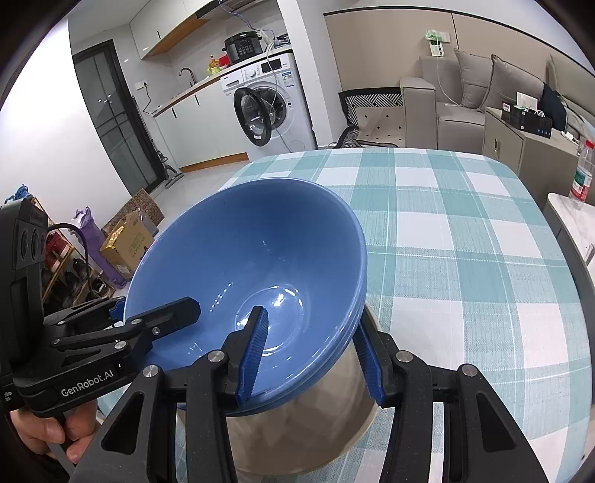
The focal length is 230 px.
(1) Is the blue bowls near (x=253, y=268) more distant from the camera than 0.1 m? Return JSON.
Solution: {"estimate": true}
(2) The teal checked table near (x=465, y=230) is how far from the camera (m)? Return JSON.
Solution: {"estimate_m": 0.256}
(3) the camera and pixel (x=319, y=114) less than 0.6 m apart? Return JSON.
Solution: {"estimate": false}
(4) i need the depth for the steel bowl near (x=298, y=438)
I need it in m. Return JSON.
Solution: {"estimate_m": 0.136}
(5) Which one is more in the foreground, pixel (x=455, y=331) or pixel (x=440, y=408)? Return JSON.
Solution: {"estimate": "pixel (x=440, y=408)"}
(6) how far away is pixel (x=343, y=344) from the camera in this shot
I need it in m. Return JSON.
Solution: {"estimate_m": 0.089}
